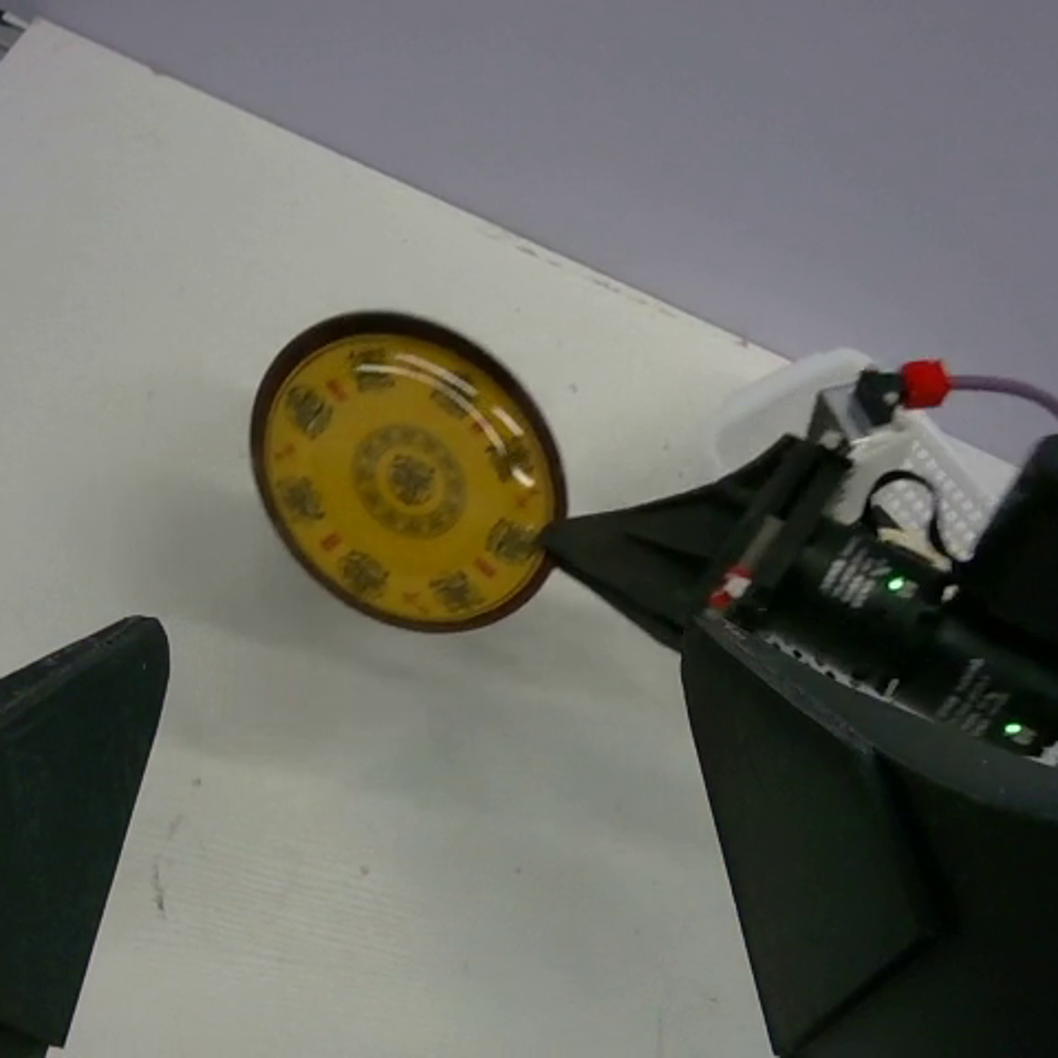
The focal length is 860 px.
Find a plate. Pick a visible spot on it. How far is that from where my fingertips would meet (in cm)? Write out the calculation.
Where the fingertips would meet: pixel (421, 636), depth ≈ 14.9 cm
Plate: pixel (408, 468), depth ≈ 37.6 cm
Ahead = object depth - fingertip depth = 37.6 - 14.9 = 22.7 cm
Right of the fingertips ≈ -1.4 cm
Down from the fingertips ≈ -4.8 cm
Distance = sqrt(ahead^2 + right^2 + down^2) = sqrt(22.7^2 + (-1.4)^2 + (-4.8)^2) = 23.2 cm
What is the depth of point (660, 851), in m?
0.493
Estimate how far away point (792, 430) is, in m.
0.663
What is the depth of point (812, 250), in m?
0.730
